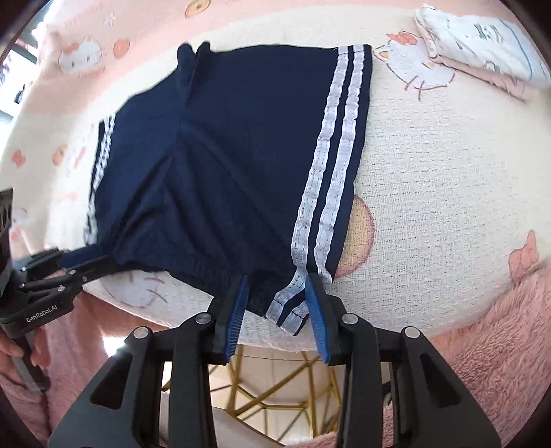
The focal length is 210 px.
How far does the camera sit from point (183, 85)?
17.6cm

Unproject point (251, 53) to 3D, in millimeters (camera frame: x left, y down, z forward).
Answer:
(25, -180, 164)

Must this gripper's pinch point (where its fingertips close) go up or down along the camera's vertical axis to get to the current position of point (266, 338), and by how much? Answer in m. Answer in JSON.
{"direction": "down", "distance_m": 0.038}

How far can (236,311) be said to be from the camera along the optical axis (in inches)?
3.34

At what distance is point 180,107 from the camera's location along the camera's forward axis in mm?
173

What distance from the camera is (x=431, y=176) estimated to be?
0.376 ft

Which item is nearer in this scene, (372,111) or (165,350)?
(165,350)

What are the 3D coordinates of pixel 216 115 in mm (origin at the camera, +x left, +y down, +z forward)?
(49, -94, 156)

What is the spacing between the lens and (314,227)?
127mm

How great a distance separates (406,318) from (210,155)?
17.9 centimetres

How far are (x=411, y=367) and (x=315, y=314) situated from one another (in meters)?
0.048

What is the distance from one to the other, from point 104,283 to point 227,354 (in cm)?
21.6

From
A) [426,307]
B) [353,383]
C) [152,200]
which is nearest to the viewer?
[353,383]

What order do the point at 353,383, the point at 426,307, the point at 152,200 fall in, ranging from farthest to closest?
the point at 152,200 > the point at 426,307 > the point at 353,383

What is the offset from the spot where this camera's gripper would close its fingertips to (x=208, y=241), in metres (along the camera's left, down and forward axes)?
(0.047, -0.027, 0.011)

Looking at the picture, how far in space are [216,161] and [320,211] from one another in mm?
84

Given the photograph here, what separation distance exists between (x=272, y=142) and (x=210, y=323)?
0.121m

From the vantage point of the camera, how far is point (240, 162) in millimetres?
143

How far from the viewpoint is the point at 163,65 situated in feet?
0.766

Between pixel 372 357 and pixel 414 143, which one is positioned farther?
pixel 414 143

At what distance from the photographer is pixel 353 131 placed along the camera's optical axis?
13.0 centimetres

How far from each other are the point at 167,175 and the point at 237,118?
7.5 centimetres

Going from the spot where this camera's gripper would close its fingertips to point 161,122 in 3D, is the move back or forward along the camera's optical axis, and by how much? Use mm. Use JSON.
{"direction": "forward", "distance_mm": 50}

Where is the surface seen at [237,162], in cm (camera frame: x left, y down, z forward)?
(2.7, -4.6, 14.4)

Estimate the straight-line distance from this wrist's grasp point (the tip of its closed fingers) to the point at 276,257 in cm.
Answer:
1.8

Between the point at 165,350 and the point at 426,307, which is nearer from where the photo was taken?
the point at 165,350

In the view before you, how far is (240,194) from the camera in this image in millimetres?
141
